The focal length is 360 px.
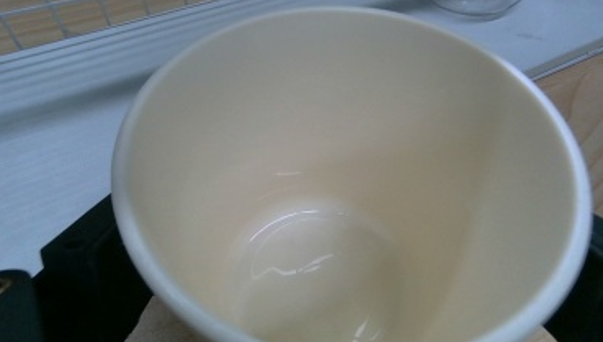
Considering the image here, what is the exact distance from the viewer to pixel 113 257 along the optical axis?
68 millimetres

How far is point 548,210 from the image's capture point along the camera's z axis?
2.69 inches

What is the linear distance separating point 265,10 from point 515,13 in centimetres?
15.9

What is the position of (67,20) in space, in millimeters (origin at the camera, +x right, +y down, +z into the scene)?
(-166, -107, 243)

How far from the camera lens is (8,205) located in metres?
0.137

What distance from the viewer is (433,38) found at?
0.293ft

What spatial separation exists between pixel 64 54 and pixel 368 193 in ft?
0.619

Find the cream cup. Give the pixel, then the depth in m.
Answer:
(352, 193), 0.127 m

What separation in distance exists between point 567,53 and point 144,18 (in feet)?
0.832

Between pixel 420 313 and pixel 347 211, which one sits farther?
pixel 347 211

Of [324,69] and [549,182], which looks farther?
[324,69]

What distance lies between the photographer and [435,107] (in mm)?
95

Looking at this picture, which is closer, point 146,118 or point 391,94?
point 146,118

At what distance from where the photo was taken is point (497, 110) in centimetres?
8.4

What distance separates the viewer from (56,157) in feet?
0.499

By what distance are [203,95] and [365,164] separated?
0.057 metres

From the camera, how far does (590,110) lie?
0.201m

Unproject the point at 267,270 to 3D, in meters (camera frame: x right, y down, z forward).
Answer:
(-0.011, 0.032, 0.115)
